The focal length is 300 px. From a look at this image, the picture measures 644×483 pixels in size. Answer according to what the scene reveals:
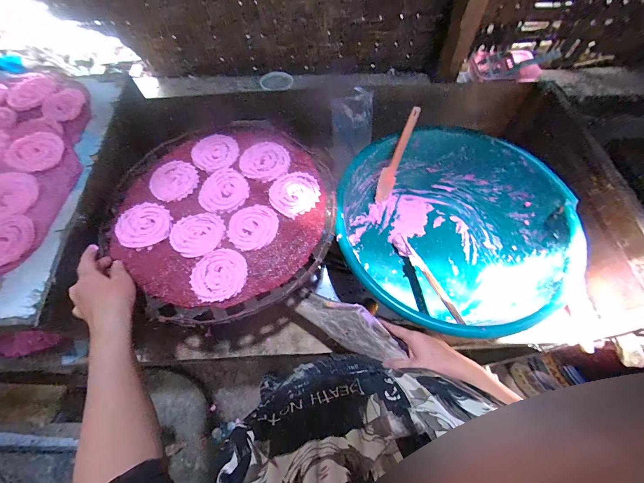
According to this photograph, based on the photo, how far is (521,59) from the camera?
0.730 metres

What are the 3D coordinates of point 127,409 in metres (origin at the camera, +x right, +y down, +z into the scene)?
(-0.205, 0.178, 0.316)

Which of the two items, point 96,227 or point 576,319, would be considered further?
point 576,319

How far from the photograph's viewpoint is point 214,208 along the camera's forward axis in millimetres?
506

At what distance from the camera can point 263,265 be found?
45.4 centimetres

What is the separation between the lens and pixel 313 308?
52.6 centimetres

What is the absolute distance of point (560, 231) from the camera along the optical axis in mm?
539

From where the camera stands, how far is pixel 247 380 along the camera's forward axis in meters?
1.200

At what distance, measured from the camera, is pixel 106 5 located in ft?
2.261

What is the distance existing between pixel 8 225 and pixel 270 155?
41.6 centimetres

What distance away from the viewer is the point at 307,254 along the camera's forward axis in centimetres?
46.0

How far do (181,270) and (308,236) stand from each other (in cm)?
20.1

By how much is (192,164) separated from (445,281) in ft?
1.842

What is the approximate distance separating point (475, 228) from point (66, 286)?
0.789 metres

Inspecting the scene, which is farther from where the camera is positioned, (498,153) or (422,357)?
(498,153)

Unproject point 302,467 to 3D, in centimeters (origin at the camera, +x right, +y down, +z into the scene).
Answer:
(-1.5, 16.7, 22.1)

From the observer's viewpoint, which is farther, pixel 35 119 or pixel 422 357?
pixel 35 119

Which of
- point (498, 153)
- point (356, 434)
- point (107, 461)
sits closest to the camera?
point (356, 434)

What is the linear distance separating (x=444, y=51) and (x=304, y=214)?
559 millimetres

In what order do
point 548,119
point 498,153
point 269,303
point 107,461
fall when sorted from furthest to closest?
point 548,119 > point 498,153 > point 269,303 > point 107,461

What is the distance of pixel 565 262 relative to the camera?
0.509 meters

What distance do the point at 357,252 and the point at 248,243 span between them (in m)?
0.285

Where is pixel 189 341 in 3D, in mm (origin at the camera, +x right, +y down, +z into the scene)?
(-270, 204, 611)
